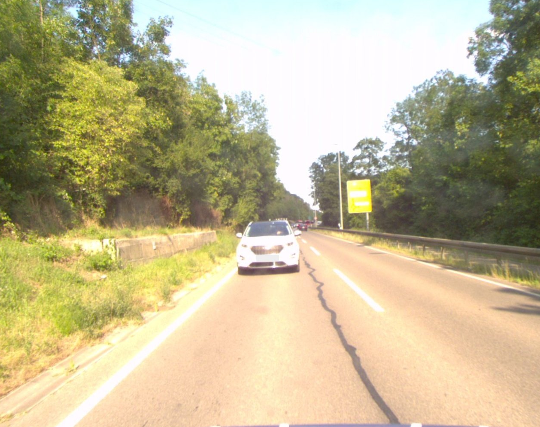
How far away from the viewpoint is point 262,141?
145 ft

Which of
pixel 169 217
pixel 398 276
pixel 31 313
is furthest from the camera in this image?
pixel 169 217

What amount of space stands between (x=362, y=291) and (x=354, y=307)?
68.7 inches

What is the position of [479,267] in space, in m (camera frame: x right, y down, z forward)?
(6.45, 1.66, 11.66)

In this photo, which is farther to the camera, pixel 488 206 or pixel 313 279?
pixel 488 206

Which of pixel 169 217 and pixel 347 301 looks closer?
pixel 347 301

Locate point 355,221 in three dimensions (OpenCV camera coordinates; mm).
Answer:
(13097, 1310, 58685)

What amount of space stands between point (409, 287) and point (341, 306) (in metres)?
2.68

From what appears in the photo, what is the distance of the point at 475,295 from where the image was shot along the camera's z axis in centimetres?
812

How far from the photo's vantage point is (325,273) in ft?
40.3

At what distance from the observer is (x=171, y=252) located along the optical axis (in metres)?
16.2

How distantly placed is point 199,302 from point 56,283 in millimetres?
2912

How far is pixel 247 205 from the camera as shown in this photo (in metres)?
40.4

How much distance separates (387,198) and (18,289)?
3232 cm

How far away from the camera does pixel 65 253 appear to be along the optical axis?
34.5 feet

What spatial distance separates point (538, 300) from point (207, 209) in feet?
80.8

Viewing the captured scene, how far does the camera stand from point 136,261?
12651 millimetres

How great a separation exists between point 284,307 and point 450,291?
3.95m

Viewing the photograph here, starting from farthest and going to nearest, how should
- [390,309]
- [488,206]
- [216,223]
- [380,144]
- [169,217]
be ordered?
[380,144]
[216,223]
[169,217]
[488,206]
[390,309]

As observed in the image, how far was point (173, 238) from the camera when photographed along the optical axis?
17.0 m

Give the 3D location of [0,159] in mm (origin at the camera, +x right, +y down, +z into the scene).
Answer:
(-6944, -1387, 10454)

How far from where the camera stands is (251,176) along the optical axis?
44.7 meters

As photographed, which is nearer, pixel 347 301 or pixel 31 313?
pixel 31 313
